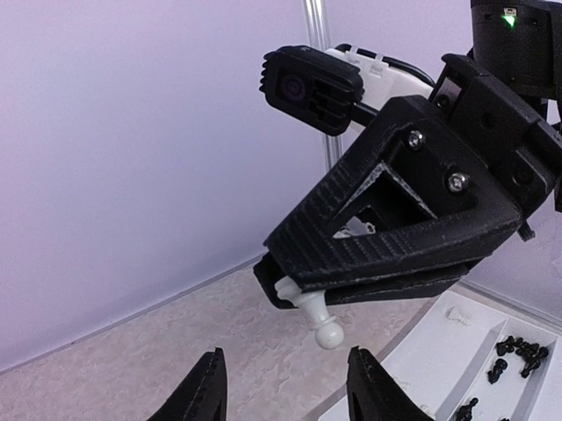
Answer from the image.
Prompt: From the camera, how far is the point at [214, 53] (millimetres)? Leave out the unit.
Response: 483

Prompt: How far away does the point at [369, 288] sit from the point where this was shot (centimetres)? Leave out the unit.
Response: 9.0

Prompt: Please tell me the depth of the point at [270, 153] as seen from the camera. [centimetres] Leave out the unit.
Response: 60.7

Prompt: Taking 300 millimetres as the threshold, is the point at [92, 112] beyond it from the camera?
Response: yes

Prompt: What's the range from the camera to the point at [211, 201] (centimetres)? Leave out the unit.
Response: 55.9

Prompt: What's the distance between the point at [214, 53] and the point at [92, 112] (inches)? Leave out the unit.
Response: 9.0

